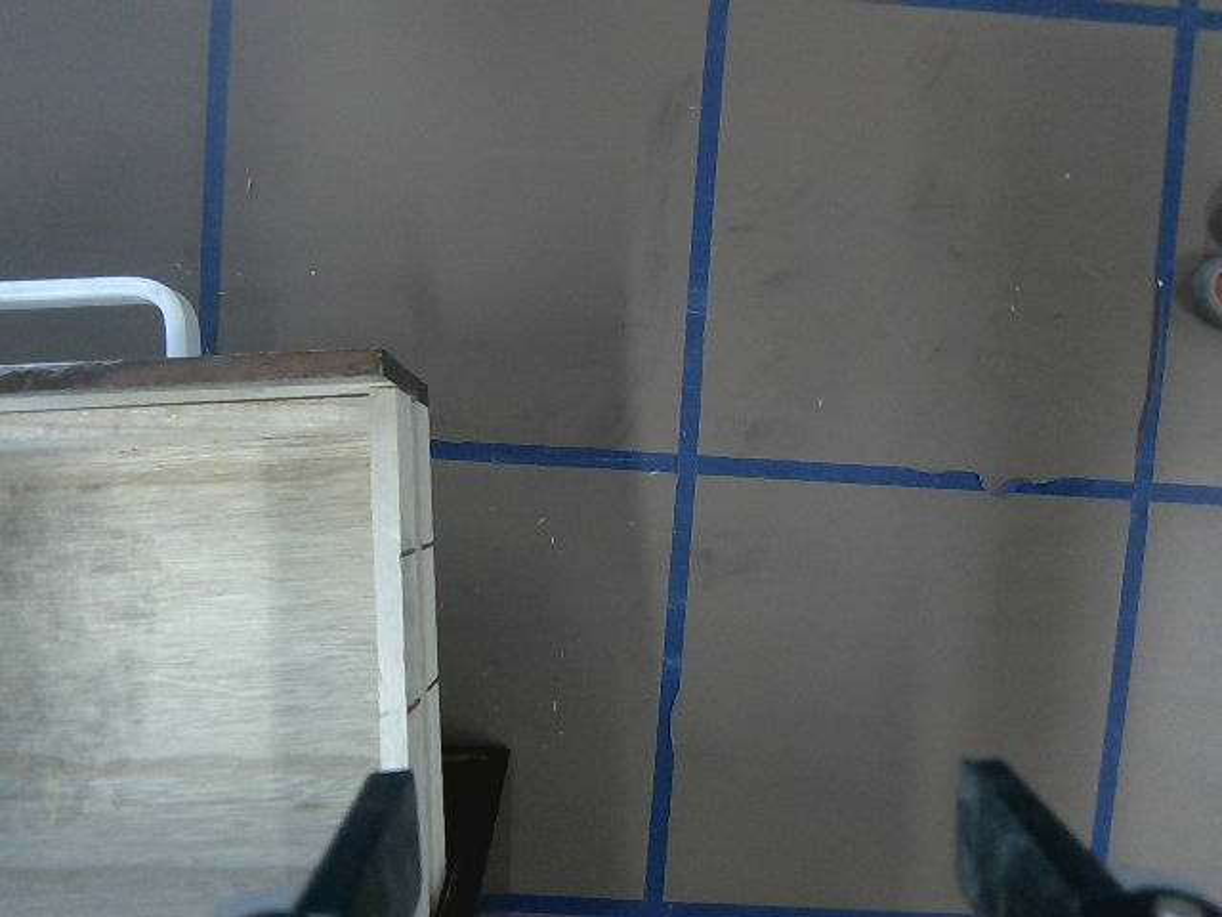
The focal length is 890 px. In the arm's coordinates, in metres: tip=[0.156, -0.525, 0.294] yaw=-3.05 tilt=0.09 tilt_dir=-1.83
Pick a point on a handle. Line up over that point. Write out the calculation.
Handle: at (86, 291)
Where the gripper would land: (625, 564)
Gap right in the picture ≈ -0.191 m
Gap up in the picture ≈ 0.121 m
Picture right, in the arm's axes = (cos(yaw), sin(yaw)) = (cos(-3.05), sin(-3.05)) = (-0.996, -0.091)
Picture up, in the arm's axes = (-sin(yaw), cos(yaw)) = (0.091, -0.996)
Move = gap right × picture right + gap up × picture up = -0.191 × (-0.996, -0.091) + 0.121 × (0.091, -0.996) = (0.201, -0.103) m
Goal = tip + move = (0.156, -0.525) + (0.201, -0.103) = (0.357, -0.628) m
Length of the move = √(0.201² + (-0.103)²) = 0.226 m
Already lined up (within 0.02 m)? 0.226 ≥ 0.02, so no
